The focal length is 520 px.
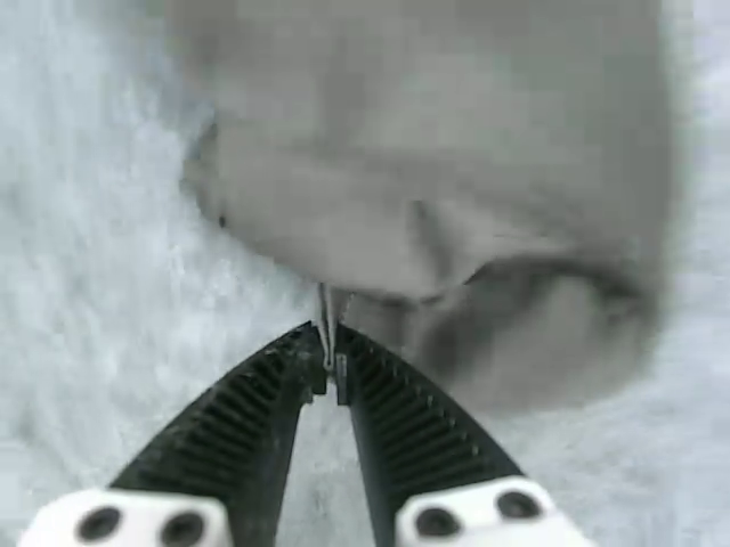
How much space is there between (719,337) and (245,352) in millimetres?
163

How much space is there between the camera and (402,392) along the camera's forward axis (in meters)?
0.107

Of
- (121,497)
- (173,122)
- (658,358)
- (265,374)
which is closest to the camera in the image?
(121,497)

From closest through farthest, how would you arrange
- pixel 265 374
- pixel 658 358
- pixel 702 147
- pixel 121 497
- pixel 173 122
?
pixel 121 497 → pixel 265 374 → pixel 173 122 → pixel 702 147 → pixel 658 358

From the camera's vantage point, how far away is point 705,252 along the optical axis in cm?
16.8

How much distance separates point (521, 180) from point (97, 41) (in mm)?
111

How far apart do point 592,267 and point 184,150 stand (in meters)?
0.116

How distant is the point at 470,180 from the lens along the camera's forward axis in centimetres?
13.9

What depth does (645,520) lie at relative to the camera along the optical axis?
21.3 centimetres

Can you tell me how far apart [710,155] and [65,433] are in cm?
20.9

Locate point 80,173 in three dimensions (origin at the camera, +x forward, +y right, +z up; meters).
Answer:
(0.132, -0.071, 0.024)

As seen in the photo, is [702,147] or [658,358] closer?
[702,147]

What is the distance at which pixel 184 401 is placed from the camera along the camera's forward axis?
0.515ft

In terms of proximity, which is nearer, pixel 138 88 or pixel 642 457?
pixel 138 88

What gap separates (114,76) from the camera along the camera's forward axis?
12.6 cm

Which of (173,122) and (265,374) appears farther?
(173,122)

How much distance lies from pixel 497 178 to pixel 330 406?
0.087m

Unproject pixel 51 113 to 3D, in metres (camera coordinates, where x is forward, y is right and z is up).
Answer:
(0.126, -0.074, 0.037)

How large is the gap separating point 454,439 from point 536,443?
0.108m

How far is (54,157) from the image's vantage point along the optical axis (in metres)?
0.130

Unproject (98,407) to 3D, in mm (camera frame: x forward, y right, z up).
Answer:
(153, -76, -41)

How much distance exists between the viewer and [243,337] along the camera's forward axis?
15.4cm

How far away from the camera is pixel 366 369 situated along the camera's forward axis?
4.57 inches
